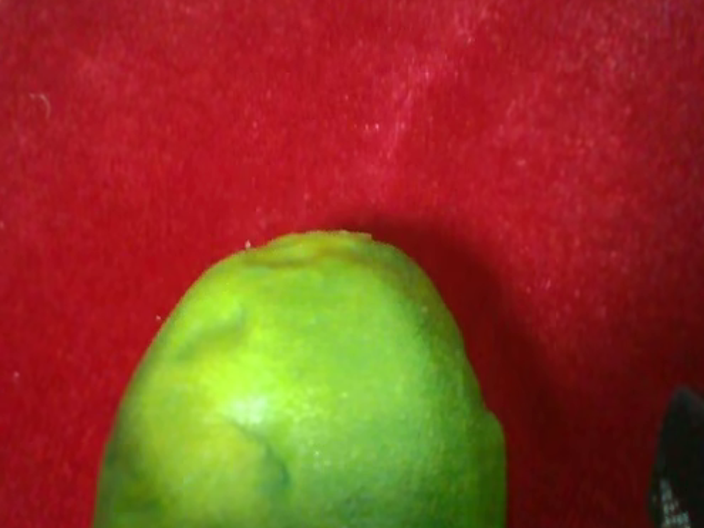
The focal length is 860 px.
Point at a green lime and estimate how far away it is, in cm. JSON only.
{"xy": [305, 431], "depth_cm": 11.7}
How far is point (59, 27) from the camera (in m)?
0.213
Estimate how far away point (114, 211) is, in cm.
19.5
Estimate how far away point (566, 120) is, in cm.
18.0
